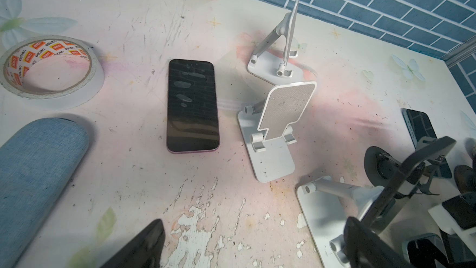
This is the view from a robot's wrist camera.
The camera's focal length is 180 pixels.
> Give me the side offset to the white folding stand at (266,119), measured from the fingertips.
2 cm to the right
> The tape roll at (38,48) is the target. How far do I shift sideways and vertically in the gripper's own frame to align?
27 cm to the left / 6 cm up
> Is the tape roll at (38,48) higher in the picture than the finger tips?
yes
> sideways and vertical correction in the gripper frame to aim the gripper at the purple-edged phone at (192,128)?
8 cm to the left / 4 cm down
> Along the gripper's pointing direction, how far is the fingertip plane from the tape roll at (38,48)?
around 19 cm
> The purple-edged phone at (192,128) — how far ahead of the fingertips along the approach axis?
around 17 cm
